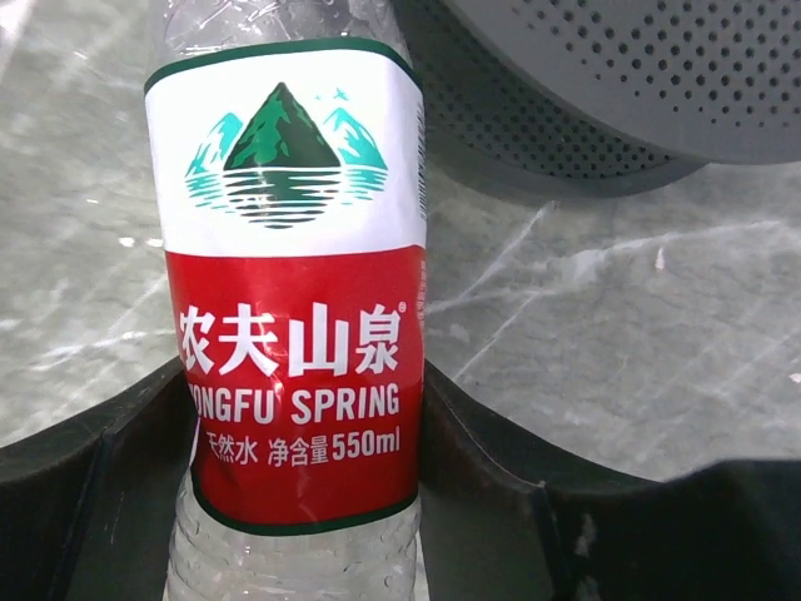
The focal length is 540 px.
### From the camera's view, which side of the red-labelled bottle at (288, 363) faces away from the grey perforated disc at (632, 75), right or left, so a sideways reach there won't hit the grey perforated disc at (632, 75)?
left

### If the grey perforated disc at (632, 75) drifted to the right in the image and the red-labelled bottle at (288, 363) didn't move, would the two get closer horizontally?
no

